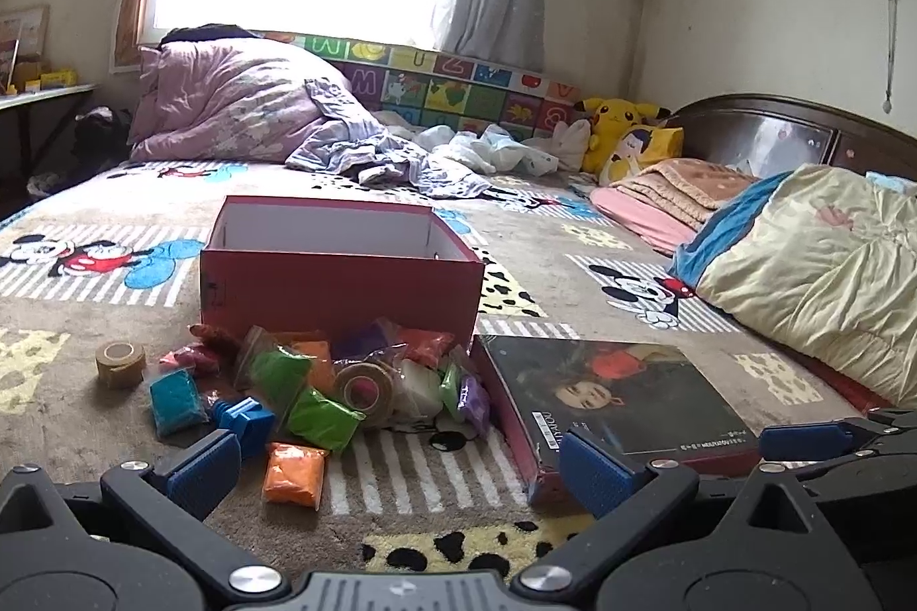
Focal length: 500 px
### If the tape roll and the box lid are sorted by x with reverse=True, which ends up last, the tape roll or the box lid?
The tape roll

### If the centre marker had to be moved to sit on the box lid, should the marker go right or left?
Right

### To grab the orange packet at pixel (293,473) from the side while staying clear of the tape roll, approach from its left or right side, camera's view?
Right

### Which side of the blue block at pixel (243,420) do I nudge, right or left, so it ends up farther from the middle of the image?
Right

